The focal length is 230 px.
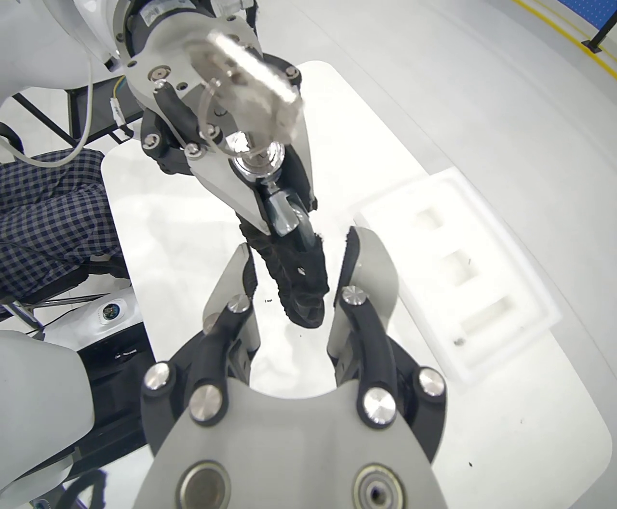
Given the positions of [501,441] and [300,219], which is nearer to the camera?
[300,219]

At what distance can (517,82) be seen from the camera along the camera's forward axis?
1.365 metres

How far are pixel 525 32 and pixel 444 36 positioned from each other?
0.789 metres

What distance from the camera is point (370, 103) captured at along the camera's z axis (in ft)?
4.309

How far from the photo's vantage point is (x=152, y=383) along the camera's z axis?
0.064 m

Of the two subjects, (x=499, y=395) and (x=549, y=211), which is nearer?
(x=499, y=395)

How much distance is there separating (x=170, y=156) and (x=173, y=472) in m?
0.124

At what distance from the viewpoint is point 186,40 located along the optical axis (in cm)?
11.7

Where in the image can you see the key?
(255, 81)

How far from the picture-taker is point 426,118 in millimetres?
1270

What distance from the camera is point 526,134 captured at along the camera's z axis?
4.024 ft

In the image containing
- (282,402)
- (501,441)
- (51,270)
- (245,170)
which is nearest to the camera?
(282,402)

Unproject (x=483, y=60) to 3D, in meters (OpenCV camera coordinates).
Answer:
(1.246, -1.266, 1.432)

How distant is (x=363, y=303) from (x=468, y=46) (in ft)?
7.577

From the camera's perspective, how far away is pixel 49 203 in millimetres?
540

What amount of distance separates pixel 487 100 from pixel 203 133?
1.890 m

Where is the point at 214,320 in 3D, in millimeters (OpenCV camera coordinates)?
(-33, 29, 87)

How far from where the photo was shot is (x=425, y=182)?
0.406 metres
